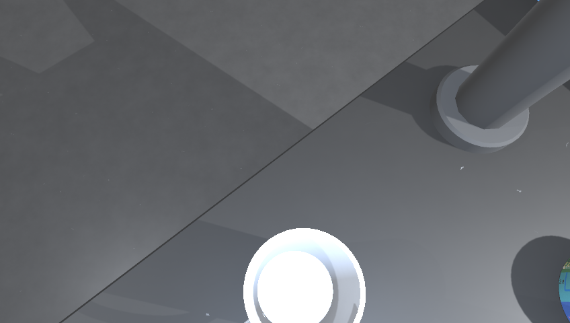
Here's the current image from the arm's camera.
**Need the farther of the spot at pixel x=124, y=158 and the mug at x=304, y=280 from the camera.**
That's the spot at pixel x=124, y=158.

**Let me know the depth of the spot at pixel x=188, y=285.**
Depth: 0.315 meters.

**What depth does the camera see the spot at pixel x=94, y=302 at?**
I'd estimate 0.309 meters.

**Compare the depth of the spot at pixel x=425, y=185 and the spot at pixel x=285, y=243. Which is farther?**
It's the spot at pixel x=425, y=185.

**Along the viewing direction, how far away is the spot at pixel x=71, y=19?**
Approximately 1.296 meters.

